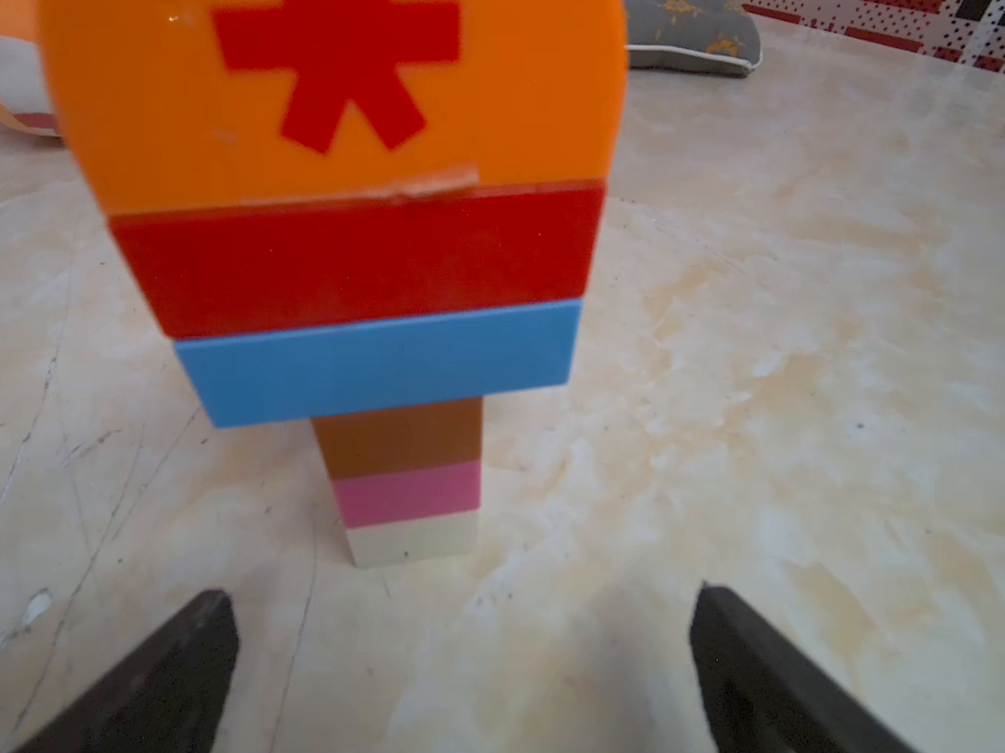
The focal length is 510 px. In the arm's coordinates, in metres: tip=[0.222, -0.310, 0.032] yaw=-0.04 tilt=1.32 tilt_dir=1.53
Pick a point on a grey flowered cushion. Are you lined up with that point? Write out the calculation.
Grey flowered cushion: at (690, 28)
Going straight down, the gripper lands at: (461, 664)
Gap right in the image ~ 0.166 m
Gap up in the image ~ 0.365 m
Image right, in the arm's axes = (cos(yaw), sin(yaw)) = (cos(-0.04), sin(-0.04)) = (0.999, -0.040)
Image up, in the arm's axes = (-sin(yaw), cos(yaw)) = (0.040, 0.999)
Move = gap right * image right + gap up * image up = 0.166 * (0.999, -0.040) + 0.365 * (0.040, 0.999) = (0.180, 0.358) m
Goal = tip + move = (0.222, -0.310) + (0.180, 0.358) = (0.402, 0.048) m
Distance to move = sqrt(0.180**2 + 0.358**2) = 0.401 m
Lined up (within 0.02 m)? 0.401 >= 0.02, so no
